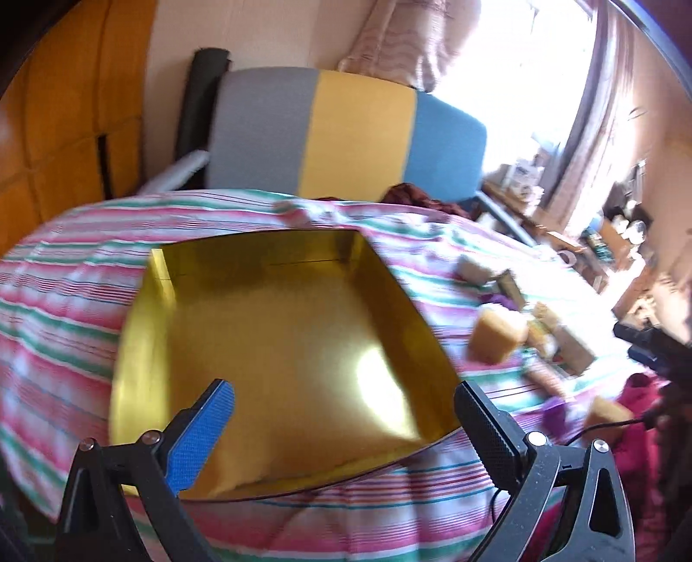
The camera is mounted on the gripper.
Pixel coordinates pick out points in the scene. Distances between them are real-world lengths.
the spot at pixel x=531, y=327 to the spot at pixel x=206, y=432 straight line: 16.8 inches.
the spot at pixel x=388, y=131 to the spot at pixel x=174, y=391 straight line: 39.5 inches.
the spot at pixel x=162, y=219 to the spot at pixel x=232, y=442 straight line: 16.2 inches.
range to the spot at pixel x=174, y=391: 7.6 inches.
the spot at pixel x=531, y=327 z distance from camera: 13.3 inches.
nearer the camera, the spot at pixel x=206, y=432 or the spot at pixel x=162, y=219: The spot at pixel x=206, y=432.
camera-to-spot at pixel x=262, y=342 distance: 10.0 inches.
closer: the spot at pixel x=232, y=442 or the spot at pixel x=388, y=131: The spot at pixel x=232, y=442.
